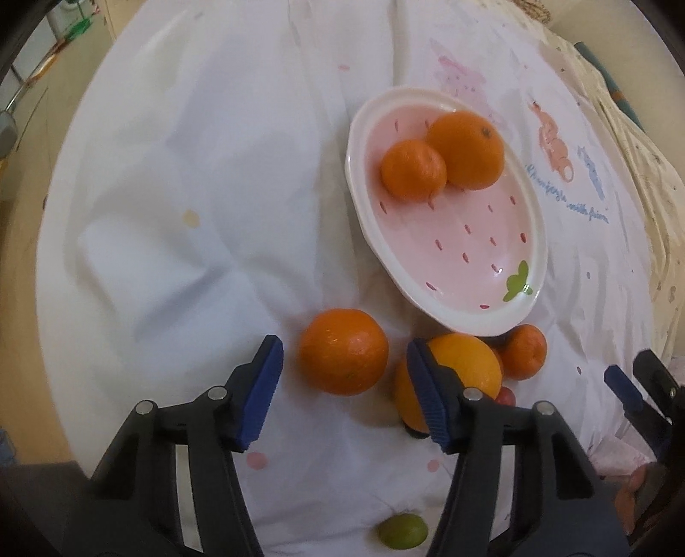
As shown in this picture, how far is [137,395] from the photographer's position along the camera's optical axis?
8.3cm

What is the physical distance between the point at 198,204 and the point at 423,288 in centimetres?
13.3

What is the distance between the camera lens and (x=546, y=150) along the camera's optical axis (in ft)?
0.810

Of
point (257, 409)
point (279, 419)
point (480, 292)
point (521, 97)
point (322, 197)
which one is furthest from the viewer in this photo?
point (521, 97)

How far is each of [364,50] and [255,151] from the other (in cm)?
16.1

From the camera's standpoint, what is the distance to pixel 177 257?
107 millimetres

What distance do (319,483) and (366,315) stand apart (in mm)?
100

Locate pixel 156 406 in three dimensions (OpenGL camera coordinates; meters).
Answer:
(-0.063, -0.045, -0.064)

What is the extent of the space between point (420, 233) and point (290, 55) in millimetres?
175

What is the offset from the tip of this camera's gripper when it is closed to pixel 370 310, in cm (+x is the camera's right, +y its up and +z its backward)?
(1.5, 1.5, -1.6)

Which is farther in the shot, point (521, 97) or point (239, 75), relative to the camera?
point (521, 97)

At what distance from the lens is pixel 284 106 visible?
0.144 metres

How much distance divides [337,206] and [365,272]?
41mm

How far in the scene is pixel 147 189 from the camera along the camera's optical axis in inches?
3.92

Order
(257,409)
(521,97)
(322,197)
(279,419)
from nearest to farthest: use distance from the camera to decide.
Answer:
(257,409), (279,419), (322,197), (521,97)

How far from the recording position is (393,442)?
0.456 feet

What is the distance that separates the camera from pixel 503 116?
9.15 inches

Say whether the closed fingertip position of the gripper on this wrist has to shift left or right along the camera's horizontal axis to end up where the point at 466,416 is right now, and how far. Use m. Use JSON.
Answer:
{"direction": "right", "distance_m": 0.039}

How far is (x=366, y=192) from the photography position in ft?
0.467

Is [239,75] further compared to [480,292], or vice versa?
[480,292]

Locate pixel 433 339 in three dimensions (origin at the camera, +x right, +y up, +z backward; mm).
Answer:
(50, -36, -139)

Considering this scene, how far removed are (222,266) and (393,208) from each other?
111 mm

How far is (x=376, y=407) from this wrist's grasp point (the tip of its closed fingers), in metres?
0.048

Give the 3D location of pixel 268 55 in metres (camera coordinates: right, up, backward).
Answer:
(-0.058, 0.169, -0.144)

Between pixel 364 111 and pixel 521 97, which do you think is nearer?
pixel 364 111

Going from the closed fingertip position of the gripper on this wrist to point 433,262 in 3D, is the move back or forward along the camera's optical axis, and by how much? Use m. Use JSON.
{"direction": "forward", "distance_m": 0.043}

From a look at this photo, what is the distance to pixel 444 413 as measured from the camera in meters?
0.070
